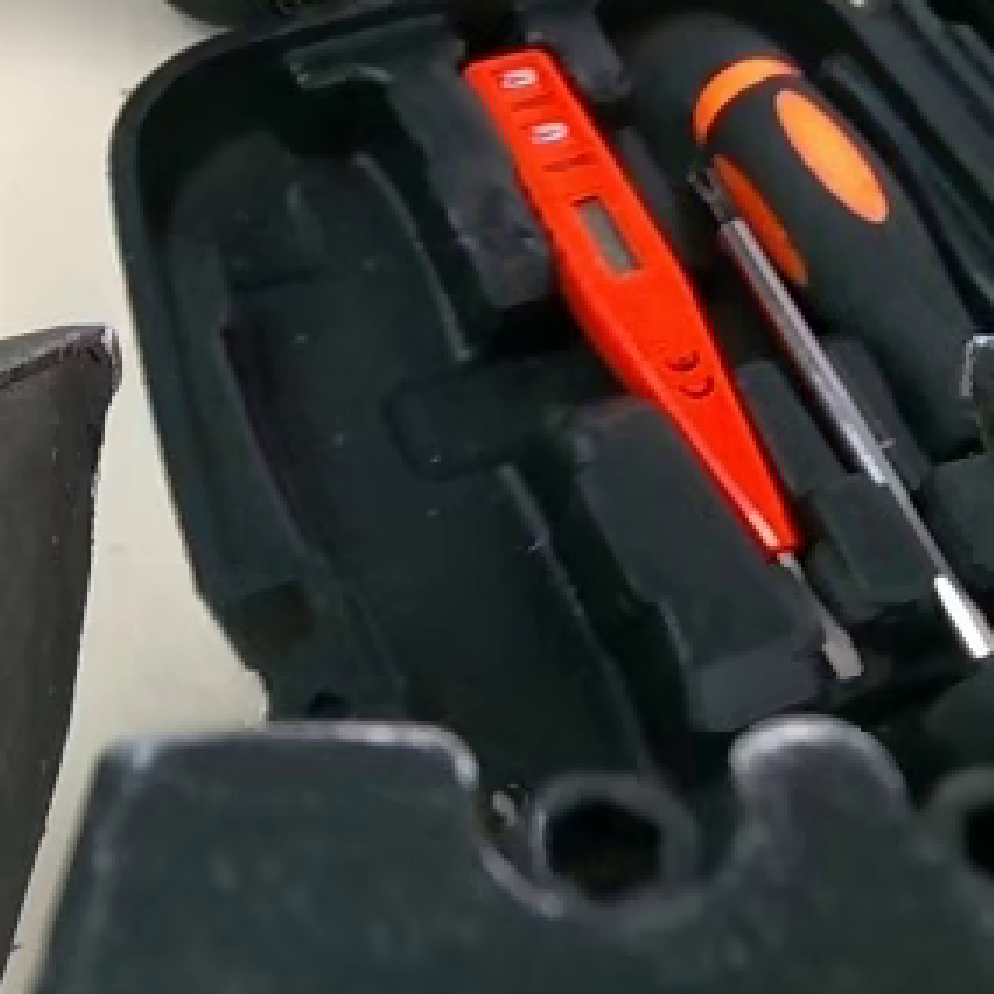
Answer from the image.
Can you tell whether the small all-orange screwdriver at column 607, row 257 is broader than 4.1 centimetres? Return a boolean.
false
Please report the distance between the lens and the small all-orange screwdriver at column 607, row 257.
22.5 centimetres
